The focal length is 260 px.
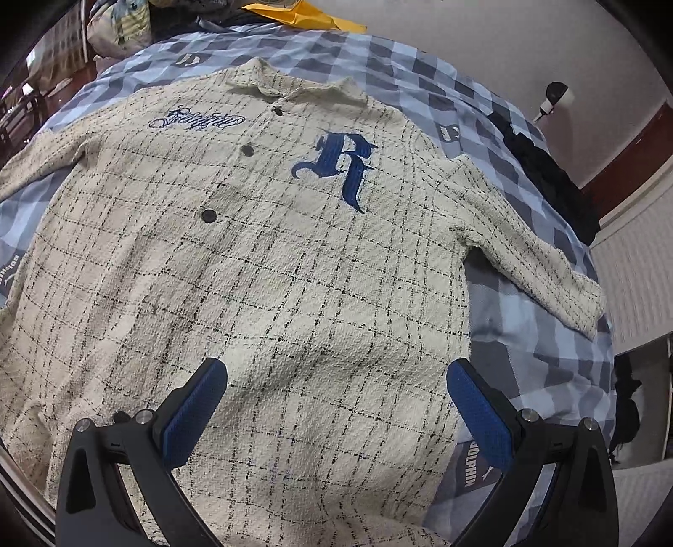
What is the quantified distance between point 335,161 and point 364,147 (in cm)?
5.7

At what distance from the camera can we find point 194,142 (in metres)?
0.242

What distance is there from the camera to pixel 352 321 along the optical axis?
8.03 inches

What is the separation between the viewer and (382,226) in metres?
0.263

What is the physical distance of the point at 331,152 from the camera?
28.6 centimetres

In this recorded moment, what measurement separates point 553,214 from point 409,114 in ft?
1.283

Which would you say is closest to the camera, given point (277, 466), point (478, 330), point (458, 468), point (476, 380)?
point (476, 380)

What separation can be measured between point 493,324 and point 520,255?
14.7cm

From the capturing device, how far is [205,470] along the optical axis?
133mm

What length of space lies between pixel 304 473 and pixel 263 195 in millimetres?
245

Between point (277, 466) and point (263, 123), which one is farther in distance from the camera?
point (263, 123)

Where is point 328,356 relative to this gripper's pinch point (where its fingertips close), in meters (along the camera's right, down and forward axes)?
(-0.007, 0.015, 0.053)

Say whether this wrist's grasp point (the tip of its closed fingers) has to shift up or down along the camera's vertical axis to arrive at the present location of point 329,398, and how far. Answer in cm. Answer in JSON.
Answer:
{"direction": "down", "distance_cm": 4.7}

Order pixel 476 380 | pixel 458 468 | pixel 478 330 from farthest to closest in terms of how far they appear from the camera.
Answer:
1. pixel 478 330
2. pixel 458 468
3. pixel 476 380

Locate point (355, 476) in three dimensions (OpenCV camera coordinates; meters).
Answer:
(0.014, 0.149, 0.163)

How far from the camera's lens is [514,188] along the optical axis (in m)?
0.407

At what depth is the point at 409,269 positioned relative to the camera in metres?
0.250

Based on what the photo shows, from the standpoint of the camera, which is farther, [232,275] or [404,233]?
[404,233]

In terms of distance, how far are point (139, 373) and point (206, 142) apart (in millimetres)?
257

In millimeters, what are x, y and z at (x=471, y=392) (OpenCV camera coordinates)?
(53, 42, 86)

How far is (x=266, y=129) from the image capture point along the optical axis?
0.276 metres

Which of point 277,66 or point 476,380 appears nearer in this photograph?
point 476,380

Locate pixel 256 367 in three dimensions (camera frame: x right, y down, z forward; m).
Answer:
(-0.054, 0.055, 0.162)

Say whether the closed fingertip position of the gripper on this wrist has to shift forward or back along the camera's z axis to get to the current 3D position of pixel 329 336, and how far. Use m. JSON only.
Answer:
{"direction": "forward", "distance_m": 0.055}

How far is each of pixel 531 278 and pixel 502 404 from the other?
339 millimetres

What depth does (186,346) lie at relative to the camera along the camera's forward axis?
16.7cm

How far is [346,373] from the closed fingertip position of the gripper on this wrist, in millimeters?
64
